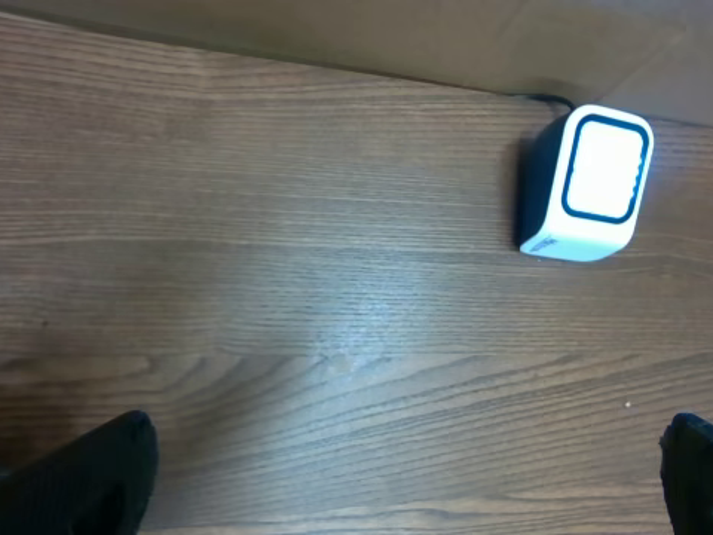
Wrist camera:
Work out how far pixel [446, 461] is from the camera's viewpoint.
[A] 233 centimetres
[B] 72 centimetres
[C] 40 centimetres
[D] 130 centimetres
C
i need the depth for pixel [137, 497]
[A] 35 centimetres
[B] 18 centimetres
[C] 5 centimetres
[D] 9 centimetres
D
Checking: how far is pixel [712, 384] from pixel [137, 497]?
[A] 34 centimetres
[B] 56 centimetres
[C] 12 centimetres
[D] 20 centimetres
B
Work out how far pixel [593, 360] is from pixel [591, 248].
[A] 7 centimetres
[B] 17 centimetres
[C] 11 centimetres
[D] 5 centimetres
C
